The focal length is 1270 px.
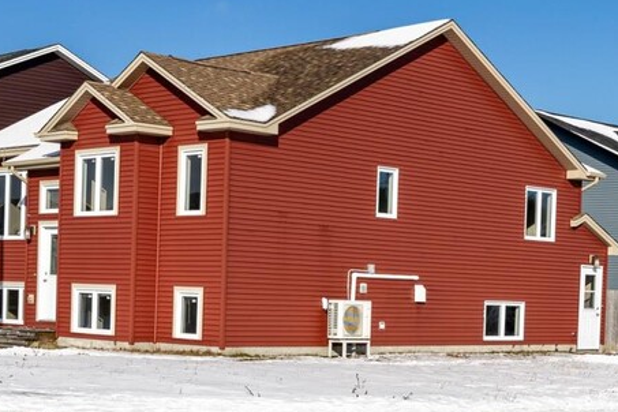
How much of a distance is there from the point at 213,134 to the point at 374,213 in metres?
5.54

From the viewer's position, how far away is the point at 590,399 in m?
24.7

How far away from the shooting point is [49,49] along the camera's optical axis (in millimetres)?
44012

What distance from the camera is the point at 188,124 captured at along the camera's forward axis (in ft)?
103

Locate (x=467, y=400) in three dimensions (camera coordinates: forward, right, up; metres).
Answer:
(22.80, 2.82, -3.47)

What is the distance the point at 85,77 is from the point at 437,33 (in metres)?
15.3

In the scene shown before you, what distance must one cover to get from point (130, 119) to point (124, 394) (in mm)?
11629

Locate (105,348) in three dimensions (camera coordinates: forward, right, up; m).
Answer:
(31.67, -5.14, -3.60)

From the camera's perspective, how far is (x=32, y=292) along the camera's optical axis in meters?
35.7

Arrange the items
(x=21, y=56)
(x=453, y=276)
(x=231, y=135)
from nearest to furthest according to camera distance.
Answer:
(x=231, y=135), (x=453, y=276), (x=21, y=56)

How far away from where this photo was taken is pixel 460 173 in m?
36.6

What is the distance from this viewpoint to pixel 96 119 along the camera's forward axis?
33016mm

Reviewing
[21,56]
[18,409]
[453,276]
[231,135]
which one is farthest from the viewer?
[21,56]

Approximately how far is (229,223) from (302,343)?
13.0 feet

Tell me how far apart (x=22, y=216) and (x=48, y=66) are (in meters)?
8.57

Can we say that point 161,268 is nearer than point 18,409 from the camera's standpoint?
No

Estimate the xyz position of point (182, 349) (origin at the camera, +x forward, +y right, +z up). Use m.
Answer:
(30.80, -3.10, -3.52)

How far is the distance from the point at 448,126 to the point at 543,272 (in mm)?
6294

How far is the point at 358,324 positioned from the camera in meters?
32.4

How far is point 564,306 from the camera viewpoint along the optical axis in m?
40.2

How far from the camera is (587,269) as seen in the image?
41.1m

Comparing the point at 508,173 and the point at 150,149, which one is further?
the point at 508,173
